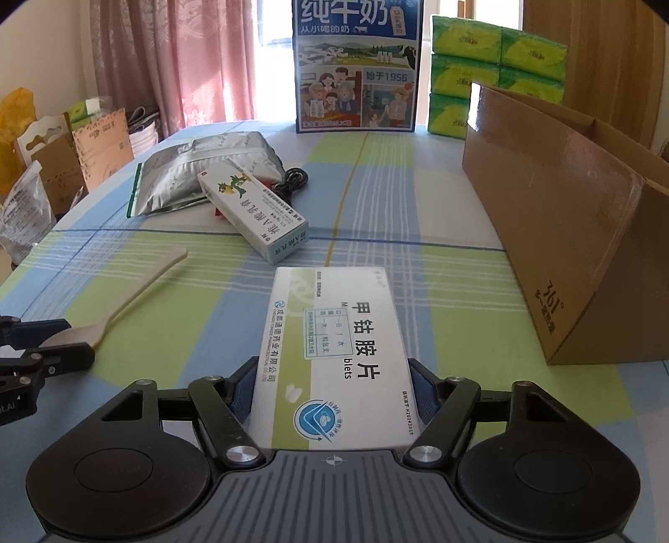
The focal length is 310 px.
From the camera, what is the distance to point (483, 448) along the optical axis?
5.5 cm

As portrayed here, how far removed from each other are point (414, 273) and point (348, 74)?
41.7 centimetres

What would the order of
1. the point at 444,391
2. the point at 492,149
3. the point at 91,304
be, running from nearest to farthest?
the point at 444,391
the point at 91,304
the point at 492,149

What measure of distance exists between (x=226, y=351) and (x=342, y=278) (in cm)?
8.2

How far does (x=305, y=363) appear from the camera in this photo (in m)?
0.128

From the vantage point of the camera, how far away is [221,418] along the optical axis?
70mm

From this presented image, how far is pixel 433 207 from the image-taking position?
30.9 centimetres

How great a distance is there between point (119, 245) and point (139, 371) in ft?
0.589

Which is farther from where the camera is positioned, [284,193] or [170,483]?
[284,193]

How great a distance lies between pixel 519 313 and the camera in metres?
0.200

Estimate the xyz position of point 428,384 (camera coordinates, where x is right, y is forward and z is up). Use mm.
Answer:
(36, 110, -36)

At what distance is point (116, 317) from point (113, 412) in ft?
0.564

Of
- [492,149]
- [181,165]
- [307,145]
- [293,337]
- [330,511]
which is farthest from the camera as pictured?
[307,145]

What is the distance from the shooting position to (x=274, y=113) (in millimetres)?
1380

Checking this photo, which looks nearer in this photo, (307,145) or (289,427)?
(289,427)

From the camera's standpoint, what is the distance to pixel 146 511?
0.115ft

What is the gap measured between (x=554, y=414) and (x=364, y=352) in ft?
0.274

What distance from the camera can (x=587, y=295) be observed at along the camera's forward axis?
0.417 feet

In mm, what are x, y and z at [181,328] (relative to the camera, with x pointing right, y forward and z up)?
(-102, 192, -27)

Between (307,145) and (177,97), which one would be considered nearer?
(307,145)

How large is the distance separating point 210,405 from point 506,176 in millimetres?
288

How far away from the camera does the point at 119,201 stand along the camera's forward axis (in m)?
0.350

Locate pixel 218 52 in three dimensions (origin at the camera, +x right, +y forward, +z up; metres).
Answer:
(-0.545, 1.106, 1.128)
